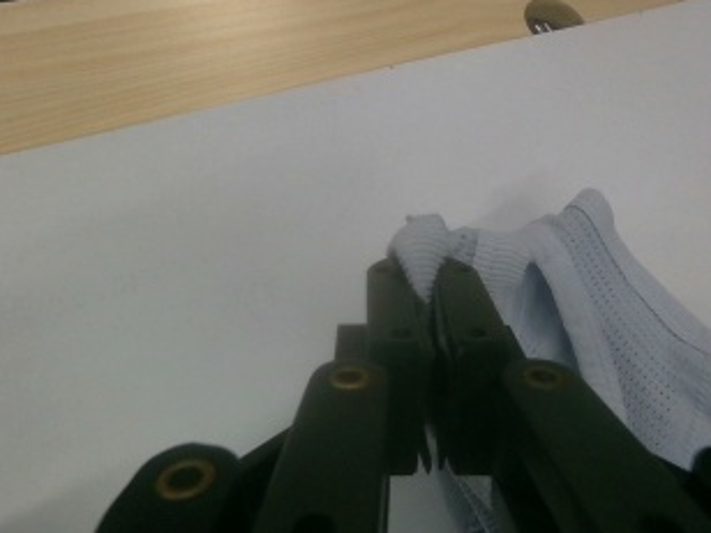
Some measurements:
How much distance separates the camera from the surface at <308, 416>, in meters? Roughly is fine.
about 0.07 meters
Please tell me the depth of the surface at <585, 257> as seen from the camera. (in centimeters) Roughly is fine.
about 21 centimeters
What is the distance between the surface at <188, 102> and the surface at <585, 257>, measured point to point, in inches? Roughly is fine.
about 8 inches
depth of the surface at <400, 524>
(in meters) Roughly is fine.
about 0.19 meters
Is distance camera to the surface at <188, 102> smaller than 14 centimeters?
no
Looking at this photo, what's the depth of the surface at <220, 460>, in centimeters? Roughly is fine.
about 6 centimeters
